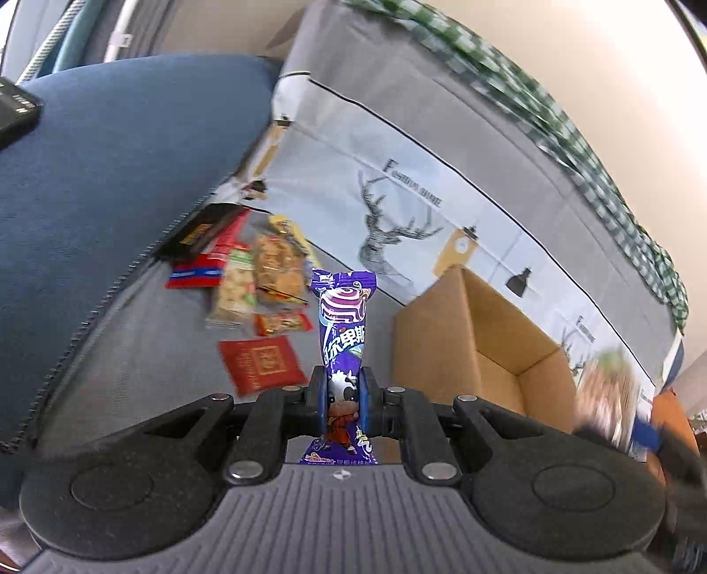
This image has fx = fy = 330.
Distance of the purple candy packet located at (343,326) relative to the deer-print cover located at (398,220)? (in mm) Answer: 478 mm
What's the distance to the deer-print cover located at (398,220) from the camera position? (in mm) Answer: 597 mm
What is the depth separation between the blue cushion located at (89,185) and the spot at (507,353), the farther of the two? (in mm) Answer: 353 mm
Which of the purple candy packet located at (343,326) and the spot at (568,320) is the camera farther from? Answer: the spot at (568,320)
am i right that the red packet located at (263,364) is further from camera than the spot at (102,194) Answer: yes
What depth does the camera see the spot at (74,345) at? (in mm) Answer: 180 mm
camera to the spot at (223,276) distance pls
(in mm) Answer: 316 mm
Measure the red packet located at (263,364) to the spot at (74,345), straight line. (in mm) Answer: 175 mm
